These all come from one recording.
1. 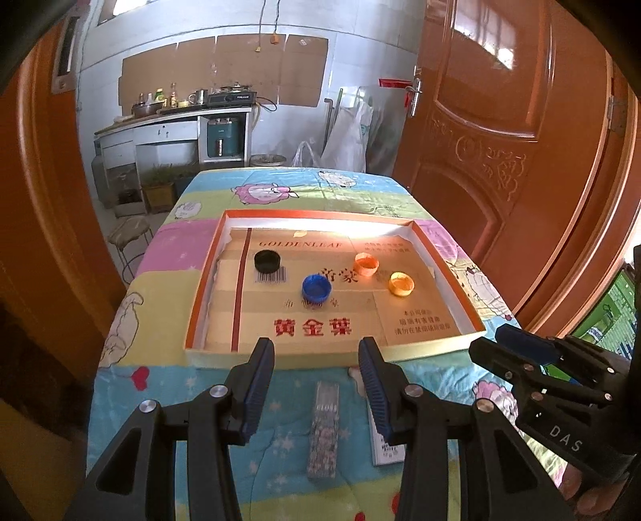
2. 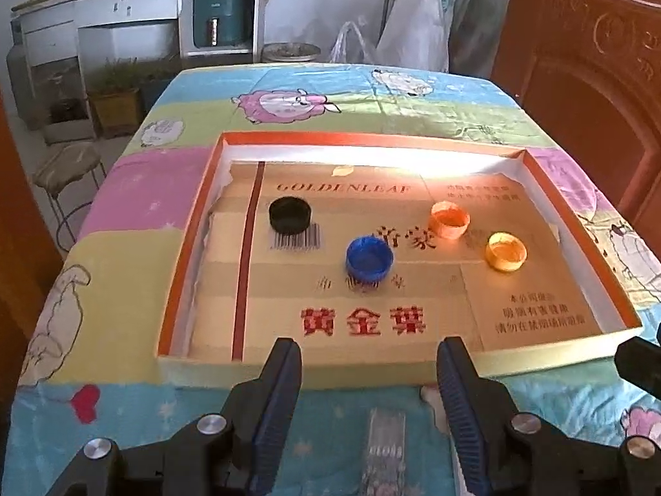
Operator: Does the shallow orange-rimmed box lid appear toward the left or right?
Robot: left
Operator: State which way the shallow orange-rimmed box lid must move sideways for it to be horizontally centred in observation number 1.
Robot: right
